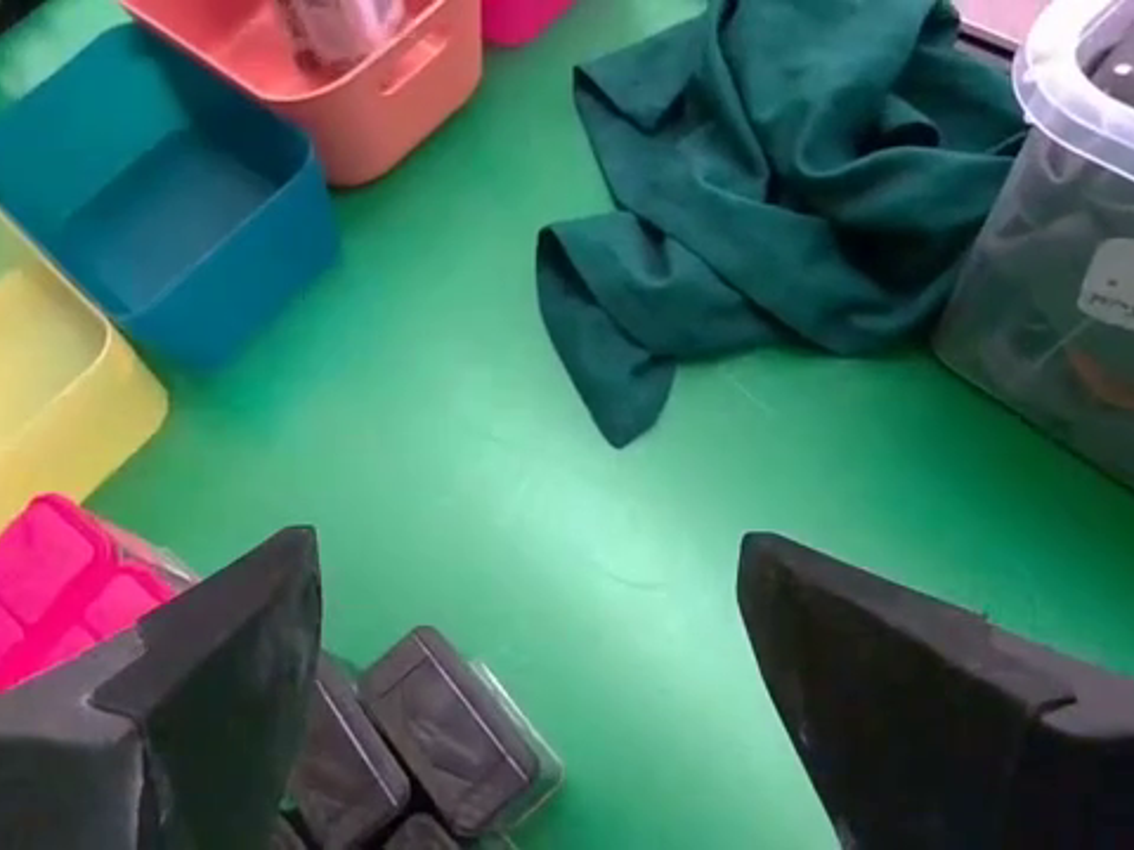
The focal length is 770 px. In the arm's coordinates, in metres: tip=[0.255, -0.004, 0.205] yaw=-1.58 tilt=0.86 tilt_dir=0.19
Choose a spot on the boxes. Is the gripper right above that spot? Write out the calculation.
Boxes: pixel (435, 737)
Going straight down, the gripper lands at: (610, 729)
Gap right in the image ≈ -0.048 m
Gap up in the image ≈ -0.010 m
Image right, in the arm's axes = (cos(yaw), sin(yaw)) = (cos(-1.58), sin(-1.58)) = (-0.009, -1.000)
Image up, in the arm's axes = (-sin(yaw), cos(yaw)) = (1.000, -0.009)
Move = gap right · image right + gap up · image up = -0.048 · (-0.009, -1.000) + (-0.010) · (1.000, -0.009) = (-0.010, 0.048) m
Target = tip + move = (0.255, -0.004) + (-0.010, 0.048) = (0.245, 0.044) m
Distance to move = √((-0.010)² + 0.048²) = 0.049 m
Lined up (within 0.02 m)? 0.049 ≥ 0.02, so no
